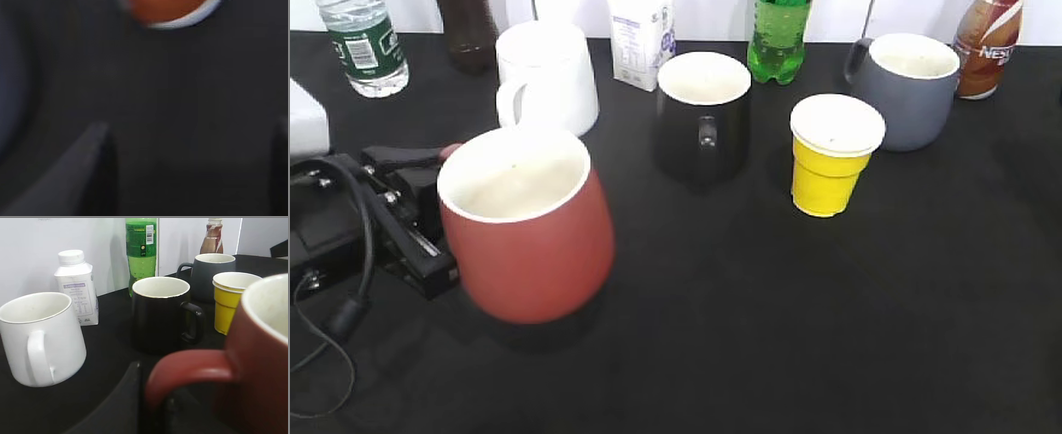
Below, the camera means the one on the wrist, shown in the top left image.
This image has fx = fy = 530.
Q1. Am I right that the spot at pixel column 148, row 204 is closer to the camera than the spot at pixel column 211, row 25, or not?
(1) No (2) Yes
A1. (2)

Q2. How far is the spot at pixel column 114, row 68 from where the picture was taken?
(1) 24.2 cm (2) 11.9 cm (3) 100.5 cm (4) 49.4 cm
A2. (1)

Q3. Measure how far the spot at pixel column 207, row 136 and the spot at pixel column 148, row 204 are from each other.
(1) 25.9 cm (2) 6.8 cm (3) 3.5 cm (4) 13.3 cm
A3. (3)

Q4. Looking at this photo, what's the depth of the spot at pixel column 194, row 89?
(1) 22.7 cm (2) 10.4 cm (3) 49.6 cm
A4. (1)

